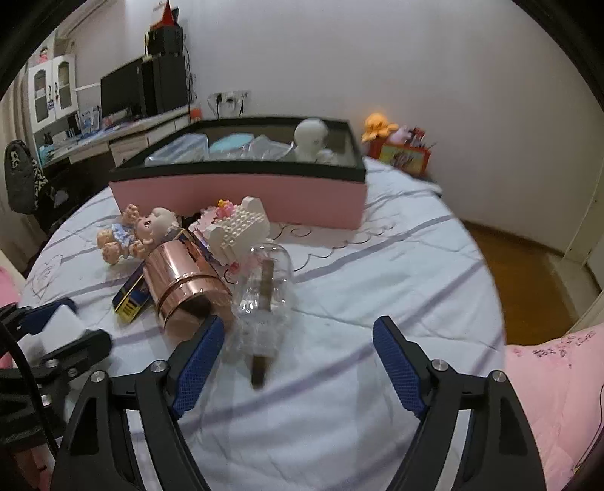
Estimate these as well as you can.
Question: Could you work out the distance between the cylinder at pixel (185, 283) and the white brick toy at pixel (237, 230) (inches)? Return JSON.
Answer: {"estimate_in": 1.7}

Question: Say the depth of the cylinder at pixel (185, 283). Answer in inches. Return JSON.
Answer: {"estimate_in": 4.1}

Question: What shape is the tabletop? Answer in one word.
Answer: Round

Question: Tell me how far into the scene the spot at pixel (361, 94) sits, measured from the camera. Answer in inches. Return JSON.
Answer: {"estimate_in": 40.0}

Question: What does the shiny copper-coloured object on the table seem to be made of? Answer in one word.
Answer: Metal

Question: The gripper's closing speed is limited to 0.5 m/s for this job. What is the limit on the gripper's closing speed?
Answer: 0.5 m/s

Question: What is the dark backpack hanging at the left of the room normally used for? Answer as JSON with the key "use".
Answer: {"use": "carrying belongings"}

